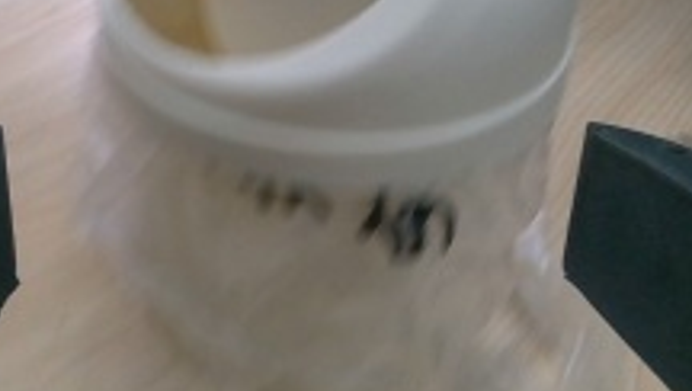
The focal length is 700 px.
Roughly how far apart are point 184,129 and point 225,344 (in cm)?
6.9

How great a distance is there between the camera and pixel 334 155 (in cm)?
15.6

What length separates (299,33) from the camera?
0.18 metres

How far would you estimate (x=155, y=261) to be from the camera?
0.19 metres

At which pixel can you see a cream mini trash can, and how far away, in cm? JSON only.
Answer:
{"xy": [341, 59], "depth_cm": 14.6}

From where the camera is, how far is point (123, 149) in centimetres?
18.8

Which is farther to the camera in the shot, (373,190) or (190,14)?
(190,14)

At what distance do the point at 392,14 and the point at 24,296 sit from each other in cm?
20.0

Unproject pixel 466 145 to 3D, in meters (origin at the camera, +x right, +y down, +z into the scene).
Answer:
(0.026, -0.012, 0.165)

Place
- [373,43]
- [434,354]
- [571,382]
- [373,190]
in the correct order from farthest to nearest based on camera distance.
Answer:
[571,382], [434,354], [373,190], [373,43]

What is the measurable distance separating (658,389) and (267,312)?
170 mm

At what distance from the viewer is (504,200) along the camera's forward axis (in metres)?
0.20

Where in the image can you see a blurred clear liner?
(309, 280)

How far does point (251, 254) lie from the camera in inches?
7.18

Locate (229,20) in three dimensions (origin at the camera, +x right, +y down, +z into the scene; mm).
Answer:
(-34, -51, 200)

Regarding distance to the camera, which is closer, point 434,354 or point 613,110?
point 434,354

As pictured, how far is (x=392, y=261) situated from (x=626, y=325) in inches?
3.40

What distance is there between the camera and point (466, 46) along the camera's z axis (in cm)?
15.1

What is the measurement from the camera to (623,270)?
0.317ft
